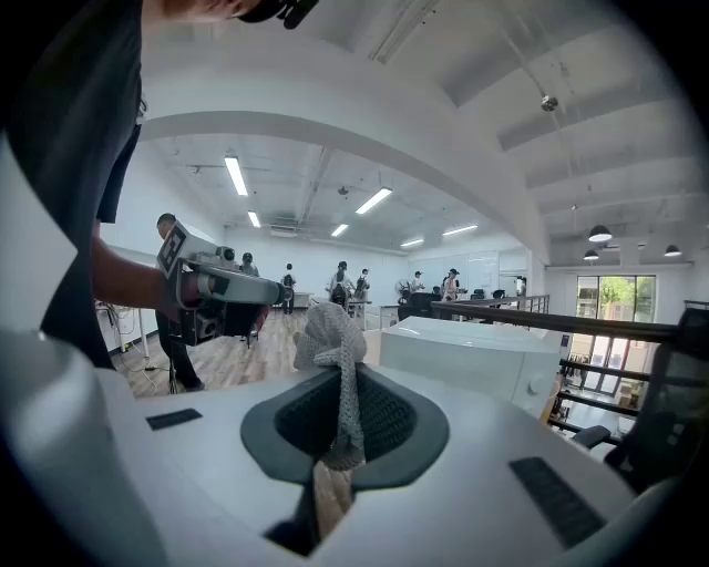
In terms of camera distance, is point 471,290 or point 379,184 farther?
point 471,290

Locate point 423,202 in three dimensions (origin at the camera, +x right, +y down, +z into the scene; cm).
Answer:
(200.6, -237.3, 446.0)

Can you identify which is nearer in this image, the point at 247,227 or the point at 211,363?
the point at 211,363

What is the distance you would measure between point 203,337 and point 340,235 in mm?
6197

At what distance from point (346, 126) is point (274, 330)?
3892mm

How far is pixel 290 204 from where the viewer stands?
4.54 metres

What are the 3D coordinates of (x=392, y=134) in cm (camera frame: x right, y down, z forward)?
(28.8, -113.9, 102.9)

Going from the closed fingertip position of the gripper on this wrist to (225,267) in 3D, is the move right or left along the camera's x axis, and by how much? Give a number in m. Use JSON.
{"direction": "left", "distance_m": 0.166}

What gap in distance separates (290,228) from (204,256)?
618.9cm

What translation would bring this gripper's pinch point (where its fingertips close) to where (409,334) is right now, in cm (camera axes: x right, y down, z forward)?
(15.6, 9.0, 33.4)

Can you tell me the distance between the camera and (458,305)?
118.9 centimetres

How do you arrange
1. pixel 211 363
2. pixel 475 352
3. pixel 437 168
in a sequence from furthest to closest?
pixel 211 363 → pixel 437 168 → pixel 475 352

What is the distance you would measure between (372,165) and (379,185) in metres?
0.78

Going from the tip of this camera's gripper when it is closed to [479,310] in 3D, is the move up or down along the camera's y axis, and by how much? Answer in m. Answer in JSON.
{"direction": "down", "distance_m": 0.138}

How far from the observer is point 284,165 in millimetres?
2780

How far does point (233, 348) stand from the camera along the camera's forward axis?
2382 millimetres

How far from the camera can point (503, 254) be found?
419.5cm

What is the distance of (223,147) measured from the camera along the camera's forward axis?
191.6 cm

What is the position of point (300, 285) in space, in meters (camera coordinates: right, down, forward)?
(-1.978, 0.077, 5.964)

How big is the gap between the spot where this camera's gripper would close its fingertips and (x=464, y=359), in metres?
0.38

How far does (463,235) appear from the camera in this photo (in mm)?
5271

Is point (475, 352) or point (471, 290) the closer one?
point (475, 352)

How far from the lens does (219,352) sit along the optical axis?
2128 mm

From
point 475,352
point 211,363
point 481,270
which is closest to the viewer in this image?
point 475,352

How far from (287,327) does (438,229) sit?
6073 mm

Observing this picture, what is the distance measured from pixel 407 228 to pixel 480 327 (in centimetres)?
652.8

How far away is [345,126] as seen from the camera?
35.45 inches
